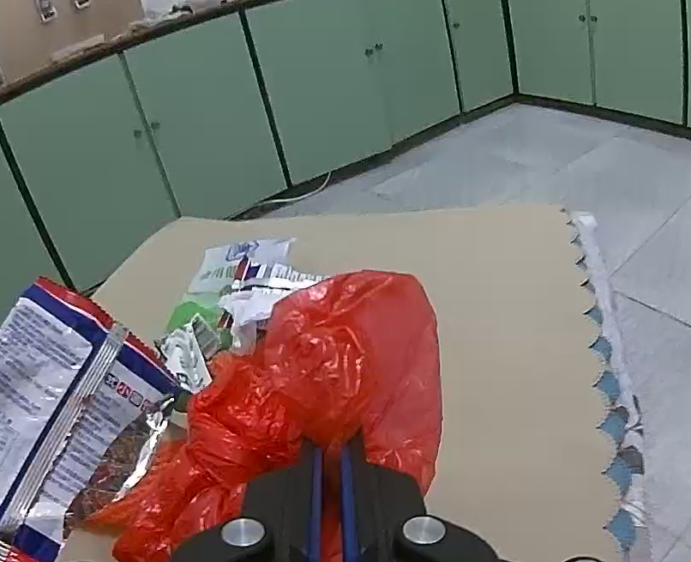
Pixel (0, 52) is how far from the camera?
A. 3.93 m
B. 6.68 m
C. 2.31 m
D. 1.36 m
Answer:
D
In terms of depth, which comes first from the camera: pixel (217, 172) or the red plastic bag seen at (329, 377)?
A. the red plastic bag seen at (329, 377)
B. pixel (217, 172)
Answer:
A
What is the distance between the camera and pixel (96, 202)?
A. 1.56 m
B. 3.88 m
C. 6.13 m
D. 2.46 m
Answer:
A
